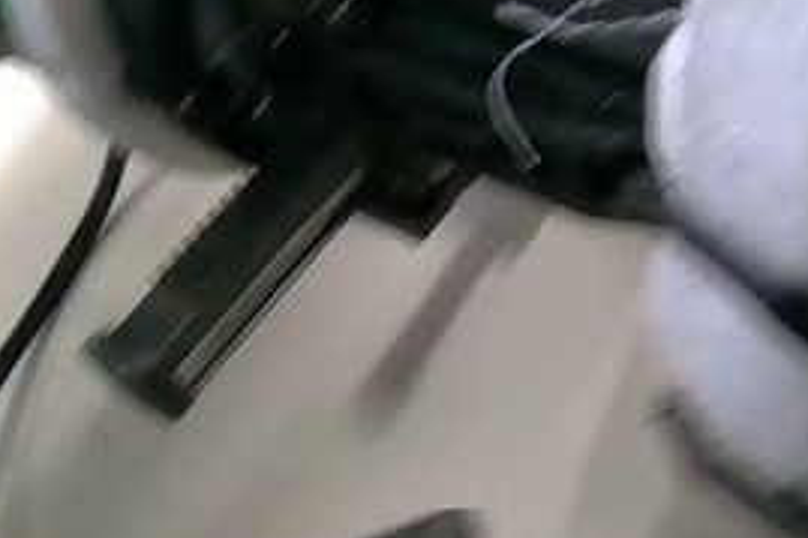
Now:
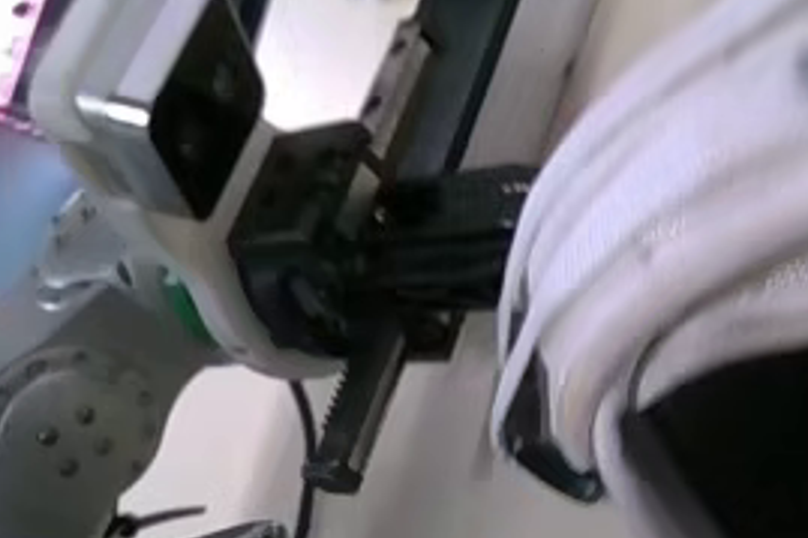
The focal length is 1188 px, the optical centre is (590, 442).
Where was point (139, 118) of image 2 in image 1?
out of view
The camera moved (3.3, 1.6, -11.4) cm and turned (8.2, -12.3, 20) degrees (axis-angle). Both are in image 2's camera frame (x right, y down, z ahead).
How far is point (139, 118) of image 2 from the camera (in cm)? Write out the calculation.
In image 1: out of view, so can't triangulate
Depth by eye ≈ 24.1 cm
